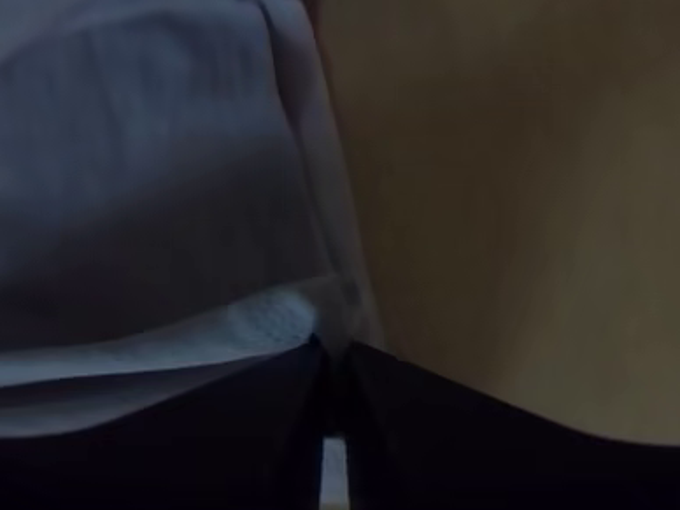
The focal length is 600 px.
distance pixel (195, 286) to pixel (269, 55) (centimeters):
7.0
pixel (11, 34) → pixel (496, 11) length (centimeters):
14.7
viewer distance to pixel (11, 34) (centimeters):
15.3
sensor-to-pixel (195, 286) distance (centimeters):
17.0
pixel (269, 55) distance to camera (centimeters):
16.7
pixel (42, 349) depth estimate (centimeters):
17.6
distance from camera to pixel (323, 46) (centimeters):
17.0
